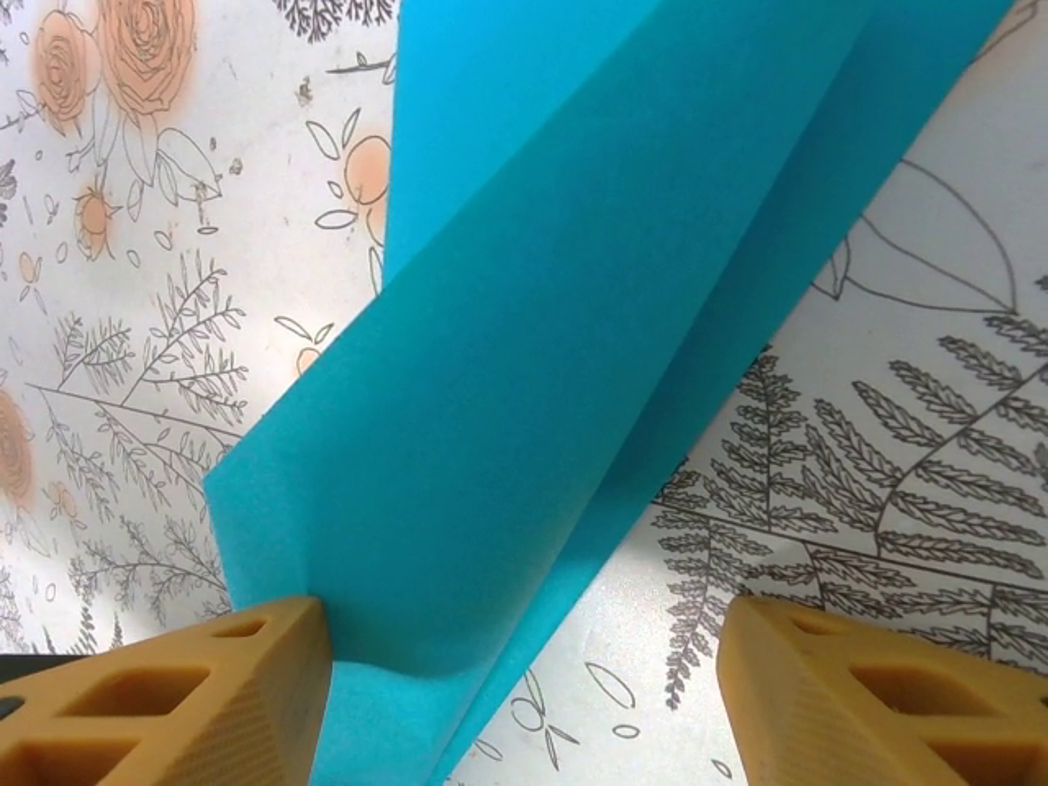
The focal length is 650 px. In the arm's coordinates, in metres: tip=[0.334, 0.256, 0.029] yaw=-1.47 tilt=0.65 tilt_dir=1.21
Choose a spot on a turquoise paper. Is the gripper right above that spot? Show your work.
Turquoise paper: pixel (413, 490)
Going straight down, the gripper lands at: (572, 592)
Offset right in the image ≈ -0.013 m
Offset up in the image ≈ 0.021 m
Image right, in the arm's axes = (cos(yaw), sin(yaw)) = (cos(-1.47), sin(-1.47)) = (0.101, -0.995)
Image up, in the arm's axes = (-sin(yaw), cos(yaw)) = (0.995, 0.101)
Move = offset right * image right + offset up * image up = -0.013 * (0.101, -0.995) + 0.021 * (0.995, 0.101) = (0.020, 0.015) m
Target = tip + move = (0.334, 0.256) + (0.020, 0.015) = (0.354, 0.271) m
Length of the move = sqrt(0.020^2 + 0.015^2) = 0.025 m
Lined up (within 0.02 m)? 0.025 >= 0.02, so no
